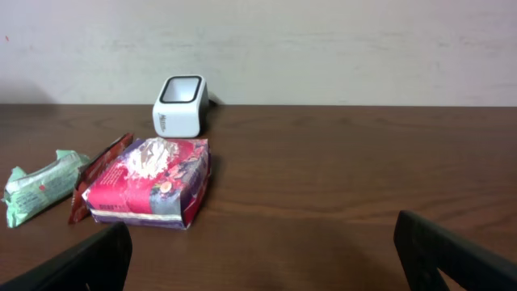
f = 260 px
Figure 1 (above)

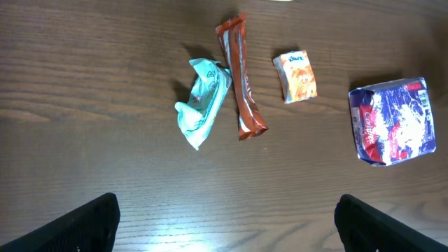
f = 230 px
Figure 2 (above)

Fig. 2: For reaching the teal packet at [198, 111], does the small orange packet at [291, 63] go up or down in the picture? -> Down.
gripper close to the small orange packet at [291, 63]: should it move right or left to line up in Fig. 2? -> Right.
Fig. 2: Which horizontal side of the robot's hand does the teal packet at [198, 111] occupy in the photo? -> Left.
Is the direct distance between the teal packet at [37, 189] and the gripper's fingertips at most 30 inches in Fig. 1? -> Yes.
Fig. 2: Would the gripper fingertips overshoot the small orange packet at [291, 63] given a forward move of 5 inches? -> No.
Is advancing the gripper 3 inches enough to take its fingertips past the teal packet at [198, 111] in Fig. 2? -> No.
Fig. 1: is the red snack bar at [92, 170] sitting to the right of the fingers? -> No.
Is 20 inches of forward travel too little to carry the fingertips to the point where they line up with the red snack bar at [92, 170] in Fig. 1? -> No.
